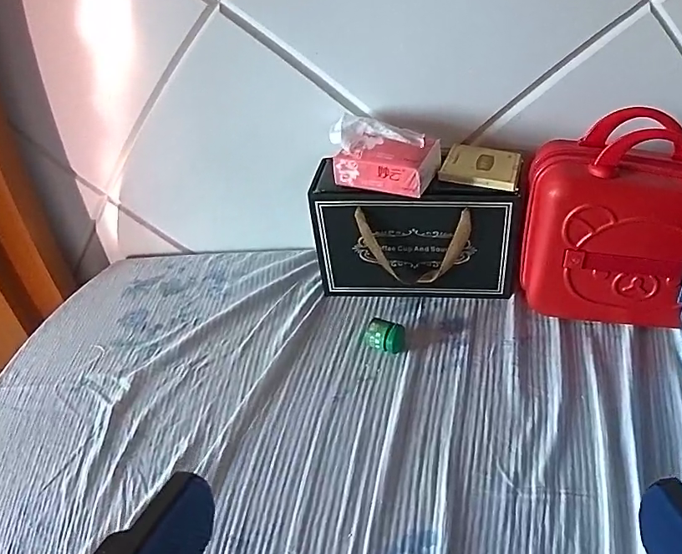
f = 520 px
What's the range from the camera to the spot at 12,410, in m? The depth is 0.702 m.
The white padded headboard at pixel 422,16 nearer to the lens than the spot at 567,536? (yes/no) no
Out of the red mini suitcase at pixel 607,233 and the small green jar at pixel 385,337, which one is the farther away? It would be the small green jar.
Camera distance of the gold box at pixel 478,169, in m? Estimated at 0.668 m.
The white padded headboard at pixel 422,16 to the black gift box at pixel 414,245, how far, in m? I get 0.325 m.
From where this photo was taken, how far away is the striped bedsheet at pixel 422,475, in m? I'd estimate 0.543 m.
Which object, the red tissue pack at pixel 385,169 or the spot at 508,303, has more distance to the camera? I think the spot at 508,303.
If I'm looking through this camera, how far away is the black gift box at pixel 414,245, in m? I'd say 0.709 m.
